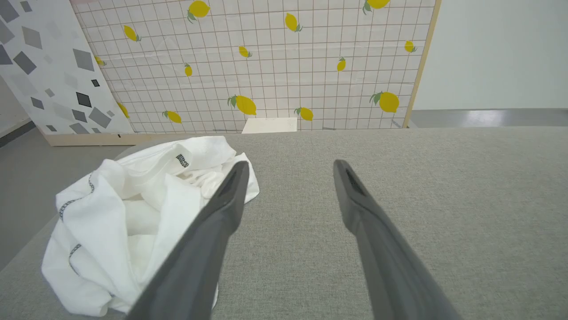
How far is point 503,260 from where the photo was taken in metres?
0.198

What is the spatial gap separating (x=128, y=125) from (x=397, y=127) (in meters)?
1.238

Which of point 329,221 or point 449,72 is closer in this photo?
point 329,221

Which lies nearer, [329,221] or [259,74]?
[329,221]

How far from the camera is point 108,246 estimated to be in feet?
0.548

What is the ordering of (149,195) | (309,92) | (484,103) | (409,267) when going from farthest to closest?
(484,103) → (309,92) → (149,195) → (409,267)

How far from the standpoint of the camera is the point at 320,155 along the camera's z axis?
1.166ft

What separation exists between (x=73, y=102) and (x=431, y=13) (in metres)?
1.489

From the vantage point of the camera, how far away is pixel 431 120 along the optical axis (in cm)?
105.8

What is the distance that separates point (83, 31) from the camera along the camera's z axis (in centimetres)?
78.2

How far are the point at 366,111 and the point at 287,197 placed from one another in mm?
742

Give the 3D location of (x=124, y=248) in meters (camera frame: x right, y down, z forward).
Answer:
(-0.124, 0.076, 0.168)

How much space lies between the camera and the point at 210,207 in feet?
0.272

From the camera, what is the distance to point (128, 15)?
749 millimetres

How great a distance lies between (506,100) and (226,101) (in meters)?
1.335

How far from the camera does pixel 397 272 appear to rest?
2.60 inches

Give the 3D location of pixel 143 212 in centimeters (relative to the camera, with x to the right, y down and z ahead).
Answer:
(-13.0, 5.6, 20.1)

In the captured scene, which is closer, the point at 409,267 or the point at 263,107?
the point at 409,267

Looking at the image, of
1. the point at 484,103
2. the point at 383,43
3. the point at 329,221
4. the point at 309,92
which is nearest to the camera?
the point at 329,221

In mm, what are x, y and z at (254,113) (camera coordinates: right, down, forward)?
(-121, -166, 949)

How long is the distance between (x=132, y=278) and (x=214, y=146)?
14.5 centimetres

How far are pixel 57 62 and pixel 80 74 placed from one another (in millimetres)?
95

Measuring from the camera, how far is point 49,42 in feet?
2.659
